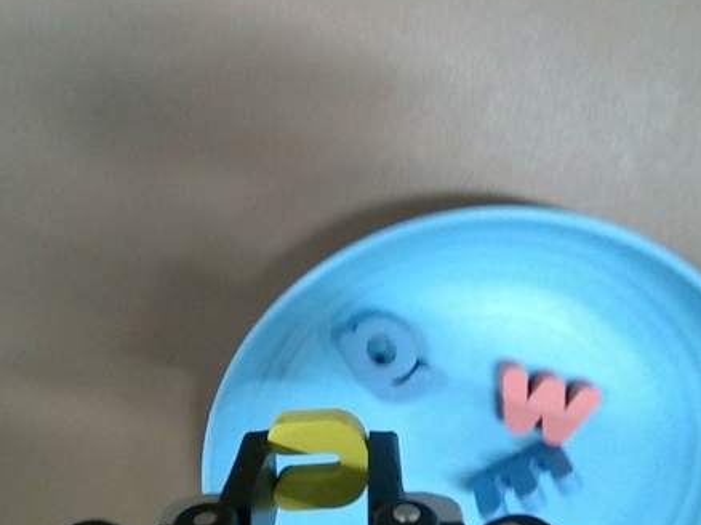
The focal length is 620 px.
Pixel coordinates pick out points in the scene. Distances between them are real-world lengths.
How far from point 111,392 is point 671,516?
0.214 metres

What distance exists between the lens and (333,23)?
197 millimetres

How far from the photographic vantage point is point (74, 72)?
0.666 feet

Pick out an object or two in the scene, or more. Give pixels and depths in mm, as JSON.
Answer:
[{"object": "dark blue letter", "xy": [522, 477], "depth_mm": 225}, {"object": "blue plate", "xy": [677, 332], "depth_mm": 211}, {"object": "yellow letter", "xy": [352, 460], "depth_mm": 147}, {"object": "pale blue letter", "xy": [381, 352], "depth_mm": 221}]

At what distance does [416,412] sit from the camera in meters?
0.228

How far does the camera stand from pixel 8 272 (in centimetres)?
22.2

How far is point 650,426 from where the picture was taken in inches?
8.87

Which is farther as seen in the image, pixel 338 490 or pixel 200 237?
pixel 200 237

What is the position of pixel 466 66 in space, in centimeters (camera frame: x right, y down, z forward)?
(3.8, -6.4, 19.9)

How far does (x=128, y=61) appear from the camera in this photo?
202 millimetres

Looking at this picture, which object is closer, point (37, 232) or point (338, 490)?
point (338, 490)

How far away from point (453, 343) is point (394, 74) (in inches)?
3.74

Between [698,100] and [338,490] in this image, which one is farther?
[698,100]

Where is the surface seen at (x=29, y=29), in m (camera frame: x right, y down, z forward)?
(-0.105, -0.076, 0.200)

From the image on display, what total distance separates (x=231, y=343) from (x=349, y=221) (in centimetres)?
6.2

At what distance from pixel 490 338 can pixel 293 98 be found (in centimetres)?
10.7

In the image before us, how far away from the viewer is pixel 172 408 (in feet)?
0.768

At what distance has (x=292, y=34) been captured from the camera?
19.8 centimetres
